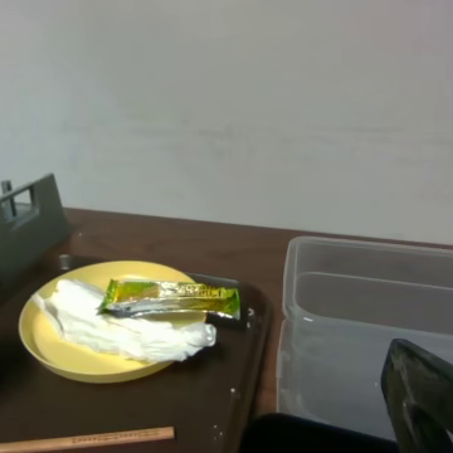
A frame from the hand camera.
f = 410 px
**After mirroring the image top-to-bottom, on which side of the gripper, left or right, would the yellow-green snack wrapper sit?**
left

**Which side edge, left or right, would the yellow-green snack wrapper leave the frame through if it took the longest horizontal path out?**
right

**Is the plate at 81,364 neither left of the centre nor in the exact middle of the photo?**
no

